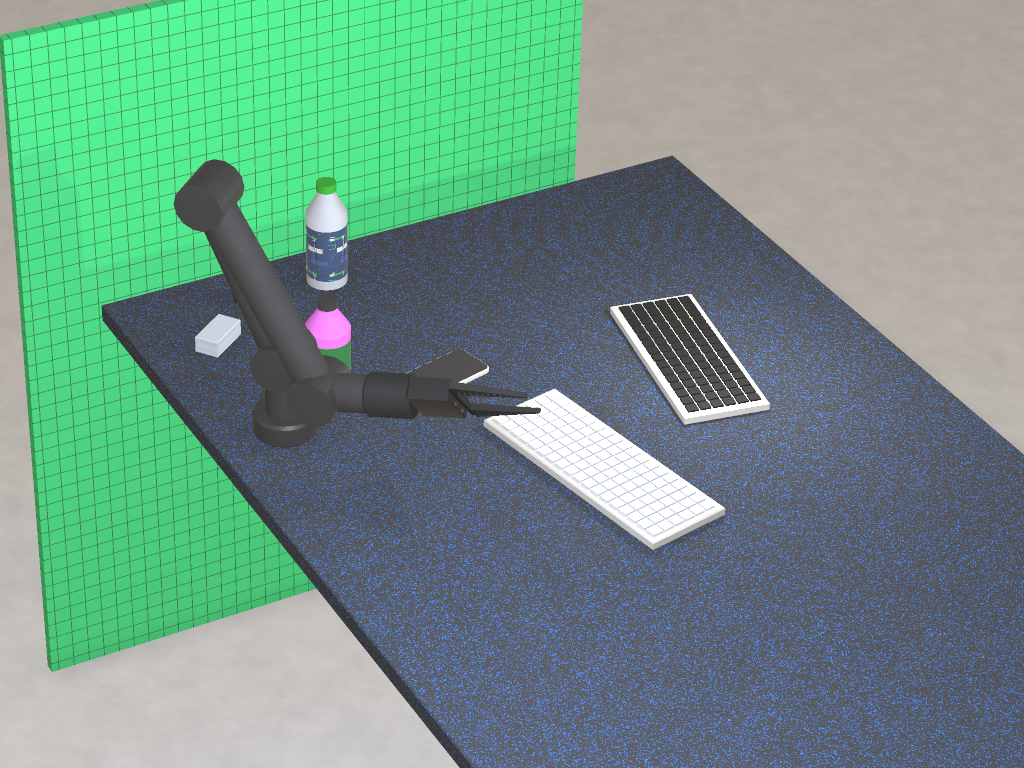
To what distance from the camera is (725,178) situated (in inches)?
260.41

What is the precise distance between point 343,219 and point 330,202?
0.112ft

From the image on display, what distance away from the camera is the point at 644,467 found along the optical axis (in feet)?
13.342

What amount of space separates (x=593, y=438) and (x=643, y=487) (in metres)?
0.130

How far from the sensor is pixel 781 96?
273.04 inches

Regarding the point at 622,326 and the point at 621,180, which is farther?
the point at 621,180

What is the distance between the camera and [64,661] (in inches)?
202.76

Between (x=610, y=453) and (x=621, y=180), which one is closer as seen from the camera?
(x=610, y=453)

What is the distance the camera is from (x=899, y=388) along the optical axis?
427.4 cm

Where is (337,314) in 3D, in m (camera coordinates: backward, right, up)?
(-4.145, -0.244, 0.097)

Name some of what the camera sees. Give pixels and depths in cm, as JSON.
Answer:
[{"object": "block", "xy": [218, 335], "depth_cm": 429.1}, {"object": "bottle", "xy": [326, 238], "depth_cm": 439.6}]

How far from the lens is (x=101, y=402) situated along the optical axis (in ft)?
16.074

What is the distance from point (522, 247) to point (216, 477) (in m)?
0.842

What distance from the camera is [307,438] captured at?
4.115 metres

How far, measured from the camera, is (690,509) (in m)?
3.990

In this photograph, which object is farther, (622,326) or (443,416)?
(622,326)

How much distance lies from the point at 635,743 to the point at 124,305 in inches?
47.19

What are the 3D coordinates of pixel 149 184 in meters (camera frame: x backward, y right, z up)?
(-4.723, -0.577, 0.317)
